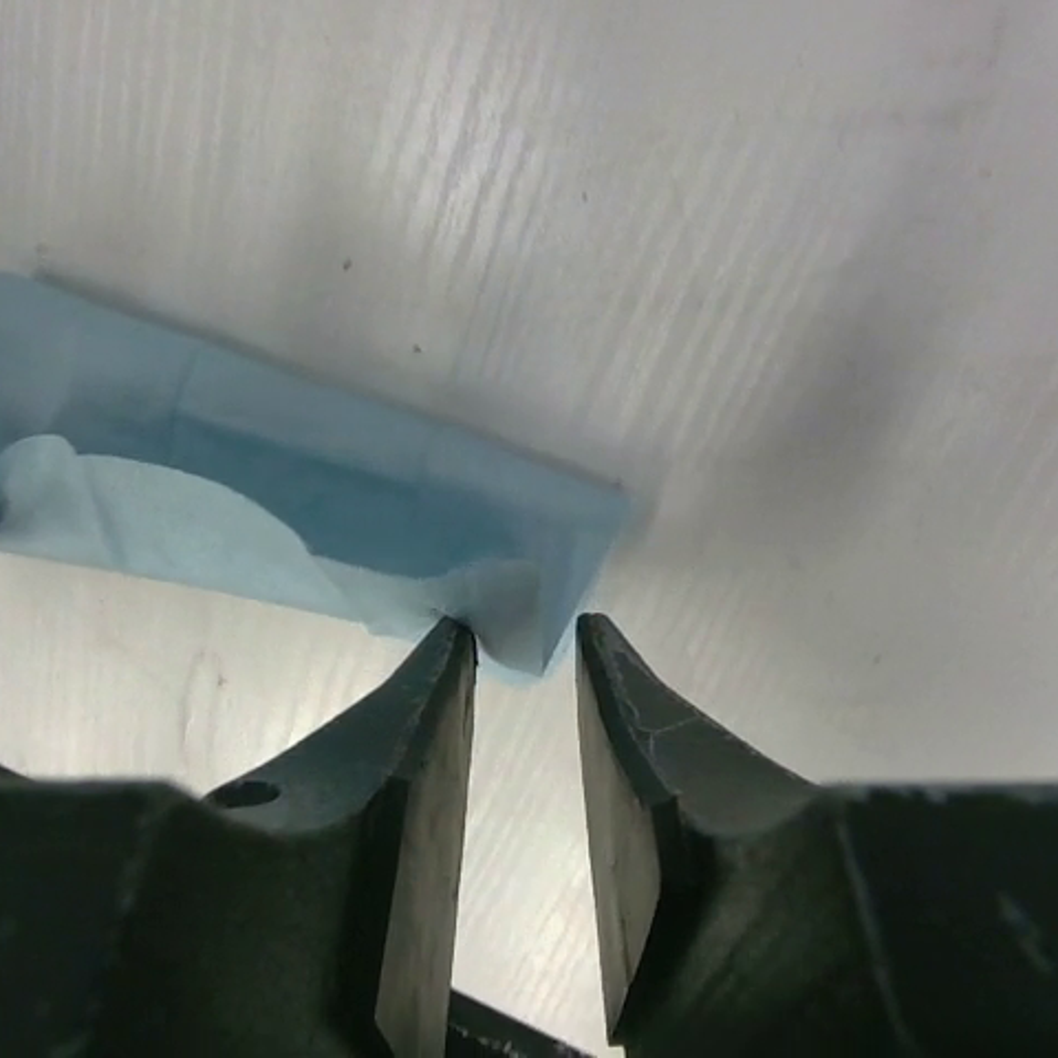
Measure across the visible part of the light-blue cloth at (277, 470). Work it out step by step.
Real size ≈ 4.5 cm
Opposite edges: (235, 594), (309, 379)
Size in the image = √((309 − 235)² + (594 − 379)²) = 227 px
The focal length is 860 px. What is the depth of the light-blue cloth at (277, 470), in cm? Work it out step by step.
Distance = focal length × real size ÷ size in the image = 860 × 4.5 ÷ 227 = 17.0 cm
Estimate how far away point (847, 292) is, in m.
0.14
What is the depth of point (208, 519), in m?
0.16
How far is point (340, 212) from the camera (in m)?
0.16
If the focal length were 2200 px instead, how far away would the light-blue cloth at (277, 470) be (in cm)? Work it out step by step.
Distance = focal length × real size ÷ size in the image = 2200 × 4.5 ÷ 227 = 43.6 cm
